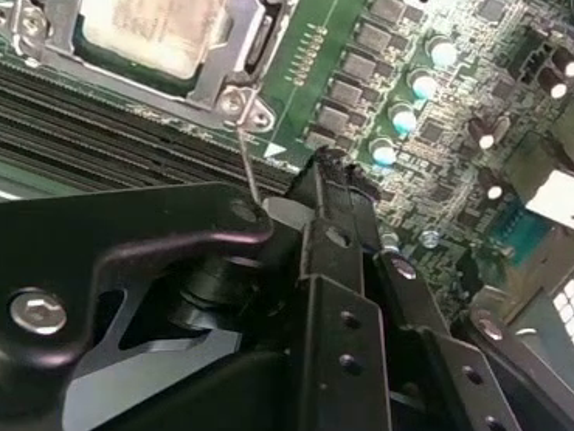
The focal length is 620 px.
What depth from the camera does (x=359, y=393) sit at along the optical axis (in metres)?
0.077

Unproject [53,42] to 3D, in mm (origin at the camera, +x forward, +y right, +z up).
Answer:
(202, -76, 57)

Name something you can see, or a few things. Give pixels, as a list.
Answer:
- thin wire locking lever [245,154]

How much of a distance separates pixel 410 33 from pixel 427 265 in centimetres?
9.9

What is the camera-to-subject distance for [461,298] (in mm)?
258

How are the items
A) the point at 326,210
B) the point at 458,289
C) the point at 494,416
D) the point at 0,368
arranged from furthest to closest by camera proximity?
the point at 458,289, the point at 326,210, the point at 494,416, the point at 0,368

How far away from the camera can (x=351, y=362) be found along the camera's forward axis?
0.272 ft

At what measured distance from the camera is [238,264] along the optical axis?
0.347ft

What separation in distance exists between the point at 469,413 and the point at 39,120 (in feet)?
0.625

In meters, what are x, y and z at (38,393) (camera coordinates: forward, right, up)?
(0.067, -0.027, -0.019)

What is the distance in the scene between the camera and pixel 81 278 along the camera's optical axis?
7.7 cm

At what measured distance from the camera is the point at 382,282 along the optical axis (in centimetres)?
11.7

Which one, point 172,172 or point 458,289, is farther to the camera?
point 458,289

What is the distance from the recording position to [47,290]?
0.072 metres

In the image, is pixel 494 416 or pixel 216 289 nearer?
pixel 494 416

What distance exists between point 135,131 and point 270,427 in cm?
16.7

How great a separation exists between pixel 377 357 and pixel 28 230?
0.050 metres

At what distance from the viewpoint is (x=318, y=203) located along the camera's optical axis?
0.135 metres
